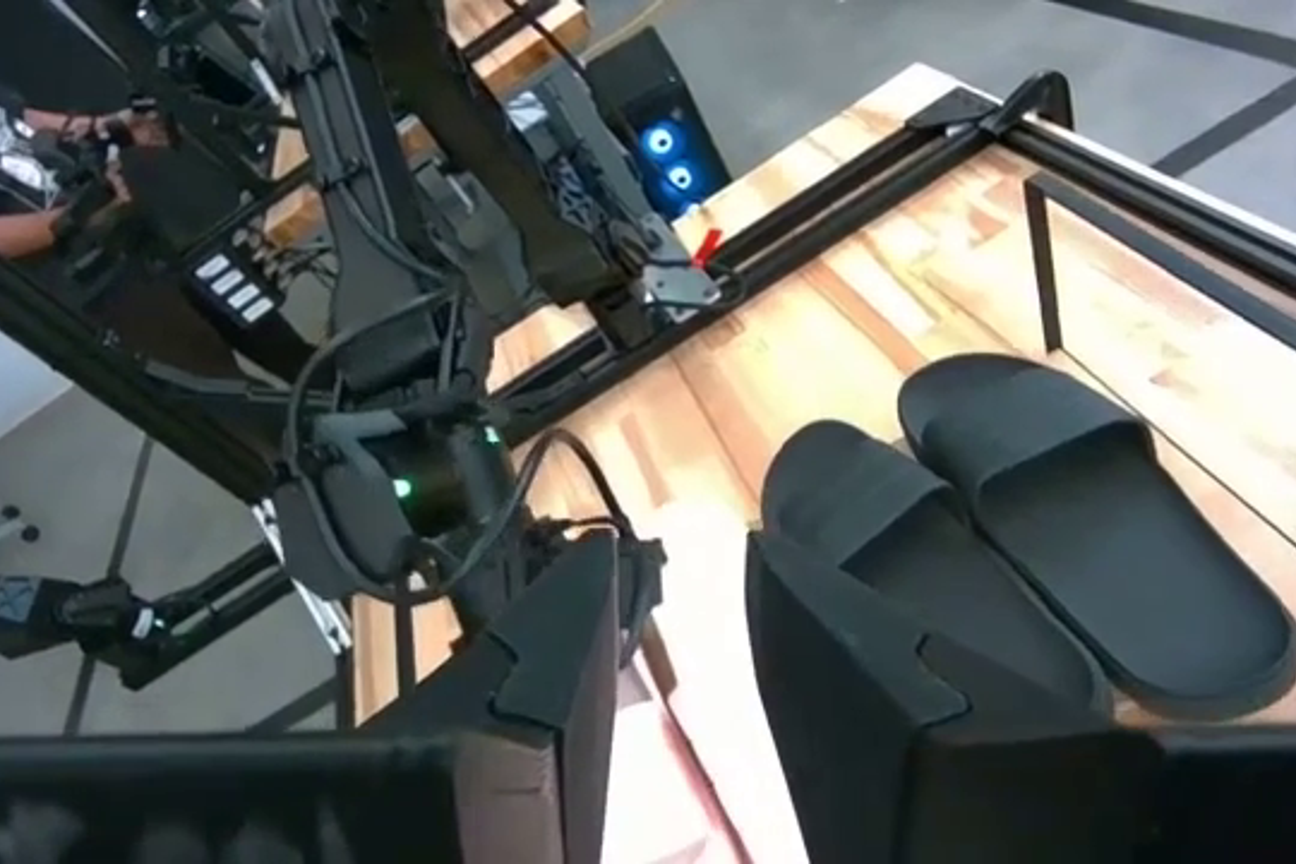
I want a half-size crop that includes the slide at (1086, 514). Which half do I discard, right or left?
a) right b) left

b

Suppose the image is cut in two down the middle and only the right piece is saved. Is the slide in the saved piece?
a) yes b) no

a

